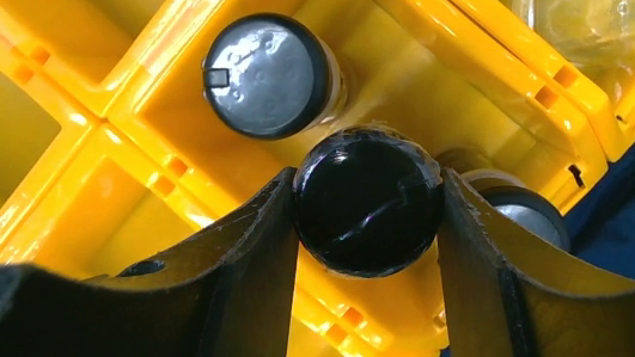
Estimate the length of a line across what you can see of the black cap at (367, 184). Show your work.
Physical span ~ 3.9 cm
Opposite edges: (367, 128), (367, 276)
Span in pixels = 276 - 128 = 148 px
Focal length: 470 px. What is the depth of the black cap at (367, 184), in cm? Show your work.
Depth = focal length * physical span / span in pixels = 470 * 3.9 / 148 = 12.4 cm
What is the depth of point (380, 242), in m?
0.123
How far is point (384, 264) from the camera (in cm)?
12.3
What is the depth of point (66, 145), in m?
0.181
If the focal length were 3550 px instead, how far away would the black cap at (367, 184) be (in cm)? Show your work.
Depth = focal length * physical span / span in pixels = 3550 * 3.9 / 148 = 93.5 cm
